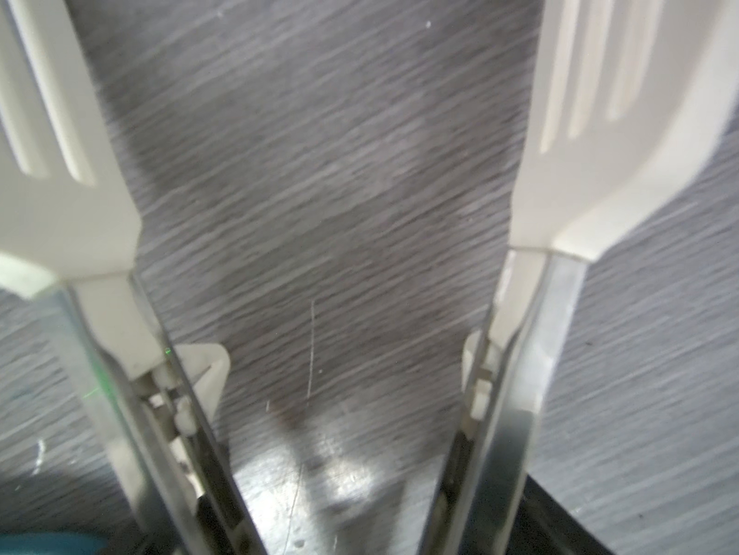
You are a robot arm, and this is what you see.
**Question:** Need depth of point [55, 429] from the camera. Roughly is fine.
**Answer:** 9 centimeters.

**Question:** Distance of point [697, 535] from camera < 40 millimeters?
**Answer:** No.

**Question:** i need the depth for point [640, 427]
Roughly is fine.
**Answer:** 10 centimeters.

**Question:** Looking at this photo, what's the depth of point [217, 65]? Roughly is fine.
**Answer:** 8 centimeters.

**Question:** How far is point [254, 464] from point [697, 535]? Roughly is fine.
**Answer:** 14 centimeters.

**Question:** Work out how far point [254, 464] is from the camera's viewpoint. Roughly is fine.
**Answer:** 9 centimeters.

